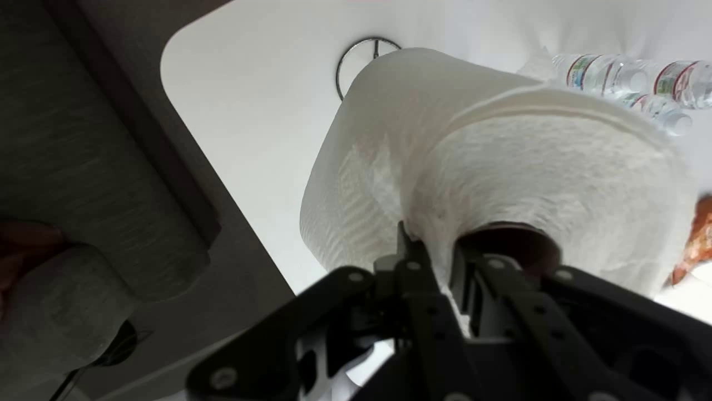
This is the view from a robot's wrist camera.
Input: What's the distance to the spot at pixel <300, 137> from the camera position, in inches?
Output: Approximately 27.1in.
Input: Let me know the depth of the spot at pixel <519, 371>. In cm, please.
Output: Close to 8.6cm.
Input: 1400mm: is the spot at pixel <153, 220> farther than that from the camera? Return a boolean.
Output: False
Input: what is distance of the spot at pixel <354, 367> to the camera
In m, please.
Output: About 0.118m.
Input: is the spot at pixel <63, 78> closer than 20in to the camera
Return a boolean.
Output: False
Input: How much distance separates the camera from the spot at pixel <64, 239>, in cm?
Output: The depth is 106.1cm.
